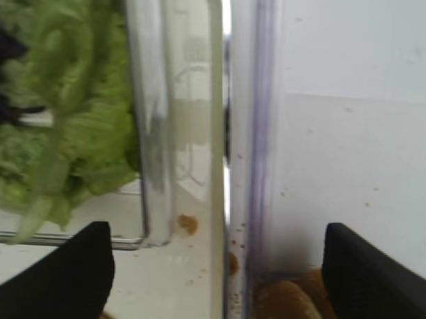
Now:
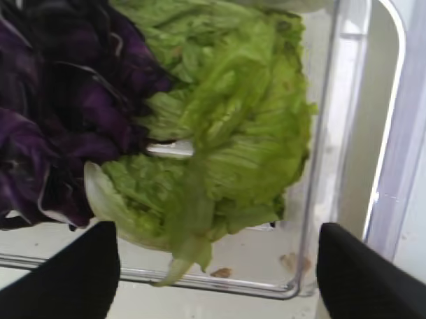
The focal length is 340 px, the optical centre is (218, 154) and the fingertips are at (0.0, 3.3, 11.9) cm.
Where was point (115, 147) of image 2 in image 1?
out of view
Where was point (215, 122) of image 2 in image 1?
[65, 85]
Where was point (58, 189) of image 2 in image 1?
out of view
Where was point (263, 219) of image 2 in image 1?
[125, 178]
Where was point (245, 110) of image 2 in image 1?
[89, 71]
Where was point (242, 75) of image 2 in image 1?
[72, 35]
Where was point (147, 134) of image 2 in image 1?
[6, 102]
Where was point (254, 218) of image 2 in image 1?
[115, 178]
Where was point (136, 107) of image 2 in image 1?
out of view
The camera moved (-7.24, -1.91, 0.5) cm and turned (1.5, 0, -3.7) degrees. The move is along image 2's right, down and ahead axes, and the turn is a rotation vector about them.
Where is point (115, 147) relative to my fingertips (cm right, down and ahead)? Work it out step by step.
In image 1: out of view, so can't triangulate
Estimated depth ≈ 17.7 cm
Right of the camera = (x - centre x) × depth / focal length = (115 - 218) × 17.7 / 340 = -5.4 cm
Down from the camera = (y - centre y) × depth / focal length = (147 - 154) × 17.7 / 340 = -0.4 cm
From the fingertips = (right, down, depth) - fingertips = (-5.4, -0.4, 17.7) - (0.0, 3.3, 11.9) = (-5.4, -3.7, 5.8) cm
Between the fingers? no
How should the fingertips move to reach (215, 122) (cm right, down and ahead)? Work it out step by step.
In image 1: (65, 85)
Lens distortion: small
Without the rotation = (65, 85) rotated by (-1.5, 0, 3.7) degrees = (70, 85)
Disparity in x = 70 - 215 = -145 px
Pixels from centre = 70 - 218 = -148 px
Depth = (focal length × move right - pixels from centre × move ahead) / disparity = (340 × (-7.24) - (-148) × 0.5) / (-145) = (-2461.6 - (-74)) / (-145) = -2387.6 / (-145) = 16.5 cm
Right of the camera = (x - centre x) × depth / focal length = (215 - 218) × 16.5 / 340 = -0.1 cm
Down from the camera = (y - centre y) × depth / focal length = (122 - 154) × 16.5 / 340 = -1.6 cm
From the fingertips = (right, down, depth) - fingertips = (-0.1, -1.6, 16.5) - (0.0, 3.3, 11.9) = (-0.1, -4.9, 4.6) cm
Between the fingers? no
